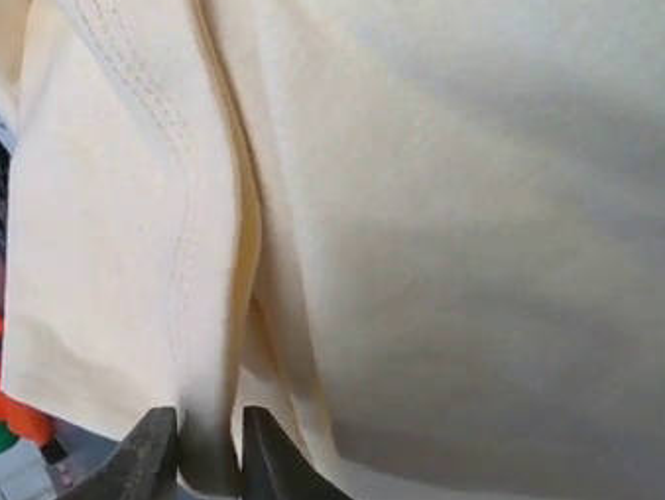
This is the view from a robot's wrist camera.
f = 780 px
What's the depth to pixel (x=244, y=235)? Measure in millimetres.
Its depth is about 124 mm.

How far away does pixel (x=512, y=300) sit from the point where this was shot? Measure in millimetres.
107 mm, roughly.

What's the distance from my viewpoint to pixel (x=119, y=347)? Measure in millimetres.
It's roughly 158 mm from the lens.

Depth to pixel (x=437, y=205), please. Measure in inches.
I'd say 4.1 in.

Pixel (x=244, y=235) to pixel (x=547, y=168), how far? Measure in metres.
About 0.049 m.

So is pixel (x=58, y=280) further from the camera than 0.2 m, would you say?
No

